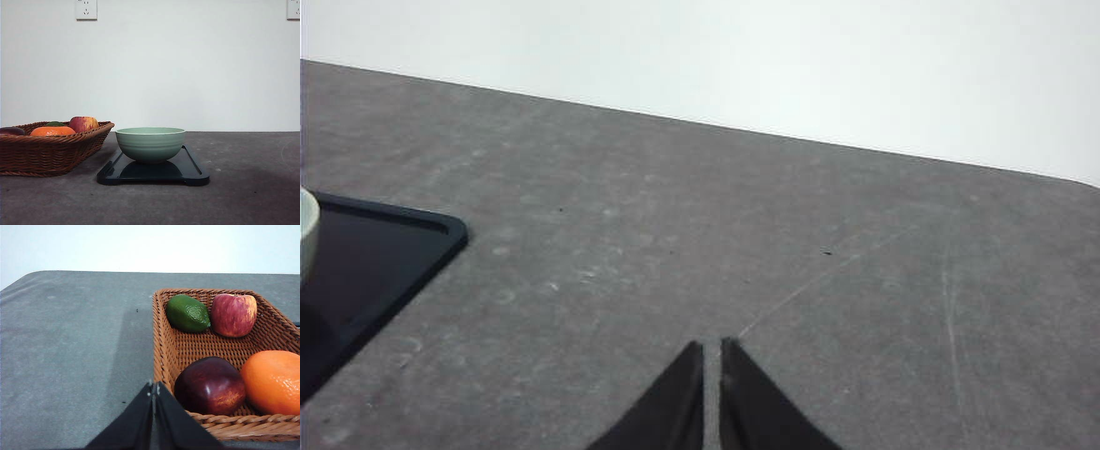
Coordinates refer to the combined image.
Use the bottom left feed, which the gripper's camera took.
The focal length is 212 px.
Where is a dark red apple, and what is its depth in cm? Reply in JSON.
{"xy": [210, 385], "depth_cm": 19.6}
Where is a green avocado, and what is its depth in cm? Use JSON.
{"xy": [187, 313], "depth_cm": 34.6}
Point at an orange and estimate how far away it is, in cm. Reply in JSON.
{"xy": [272, 380], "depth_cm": 20.6}
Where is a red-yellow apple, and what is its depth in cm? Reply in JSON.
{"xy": [233, 314], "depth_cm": 32.5}
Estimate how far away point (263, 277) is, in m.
0.69
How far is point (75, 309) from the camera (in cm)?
46.3
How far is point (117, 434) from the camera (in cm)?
7.5
